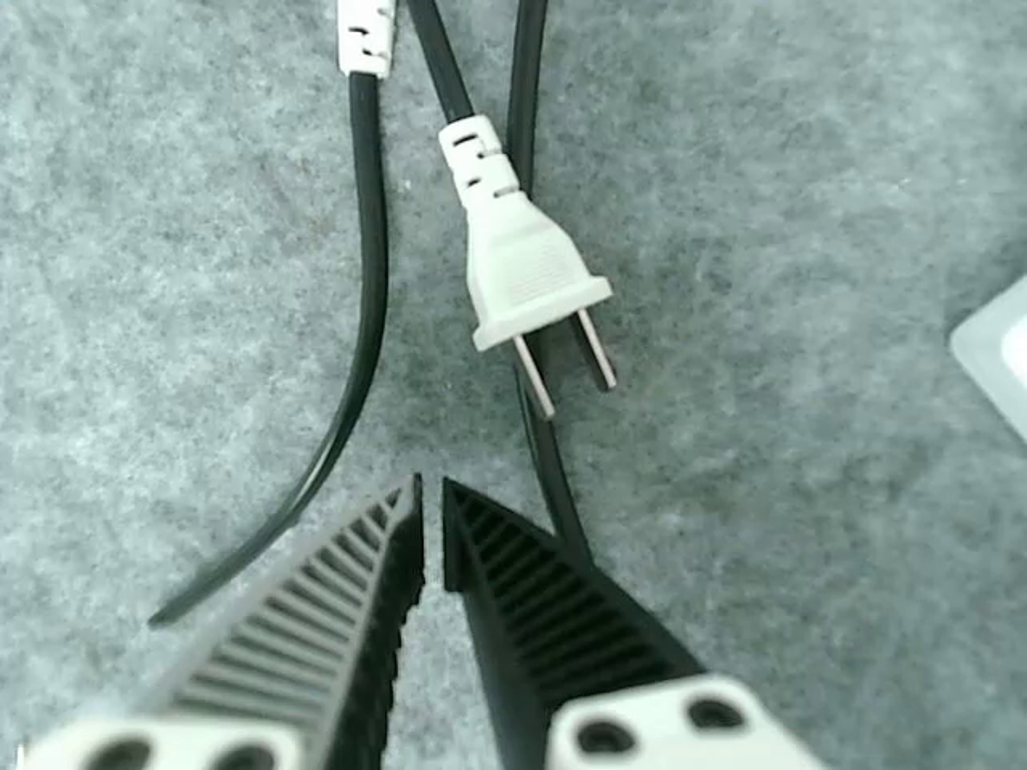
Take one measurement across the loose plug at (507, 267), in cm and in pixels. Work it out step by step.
Physical size ≈ 1.7 cm
Opposite edges: (466, 274), (580, 255)
Size in the image = √((580 - 466)² + (274 - 255)²) = 116 px
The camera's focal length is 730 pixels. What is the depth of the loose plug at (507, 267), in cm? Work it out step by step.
Depth = focal length × physical size / size in the image = 730 × 1.7 / 116 = 10.7 cm
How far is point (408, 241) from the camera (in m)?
0.119
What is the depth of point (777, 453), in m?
0.117
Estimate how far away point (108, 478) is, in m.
0.128
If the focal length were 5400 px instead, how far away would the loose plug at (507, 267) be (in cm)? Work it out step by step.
Depth = focal length × physical size / size in the image = 5400 × 1.7 / 116 = 79.1 cm
